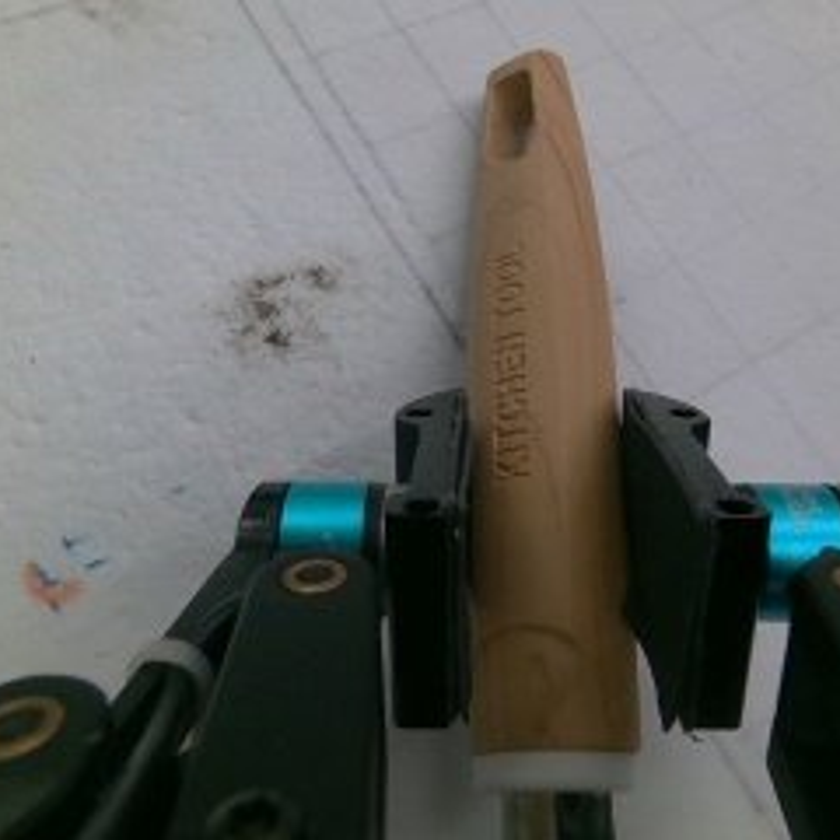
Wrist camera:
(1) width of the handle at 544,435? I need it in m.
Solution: Approximately 0.019 metres.
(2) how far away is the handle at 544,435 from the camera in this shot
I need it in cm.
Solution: Close to 9.3 centimetres.
